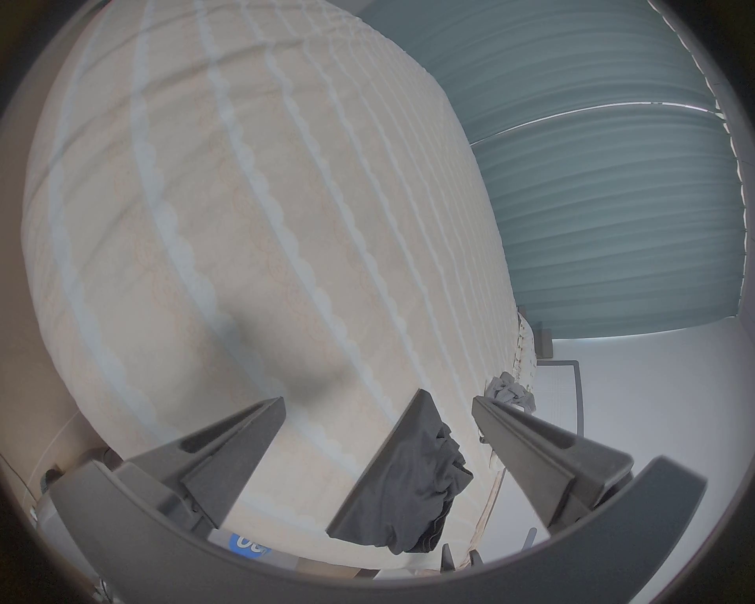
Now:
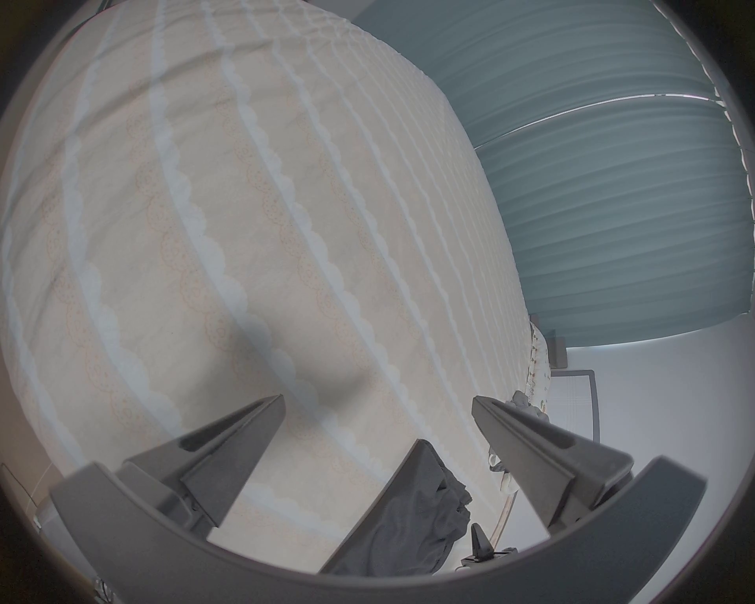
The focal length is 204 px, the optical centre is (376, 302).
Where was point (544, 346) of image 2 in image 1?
[530, 335]
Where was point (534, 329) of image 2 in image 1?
[522, 319]
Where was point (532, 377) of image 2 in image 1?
[519, 363]
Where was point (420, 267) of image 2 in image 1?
[421, 244]
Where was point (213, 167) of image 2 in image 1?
[269, 146]
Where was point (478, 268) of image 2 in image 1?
[469, 253]
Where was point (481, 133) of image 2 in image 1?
[478, 129]
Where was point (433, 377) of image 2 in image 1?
[431, 337]
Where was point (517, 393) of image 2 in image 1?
[504, 374]
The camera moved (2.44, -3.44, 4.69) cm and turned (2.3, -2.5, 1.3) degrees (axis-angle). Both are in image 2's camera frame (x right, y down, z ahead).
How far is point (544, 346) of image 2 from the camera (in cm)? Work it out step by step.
Match in image 1: (530, 335)
Lens distortion: too large to triangulate
Estimated depth ~ 103.9 cm
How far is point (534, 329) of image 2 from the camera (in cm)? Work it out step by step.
Match in image 1: (522, 319)
Lens distortion: too large to triangulate
Estimated depth ~ 113.6 cm
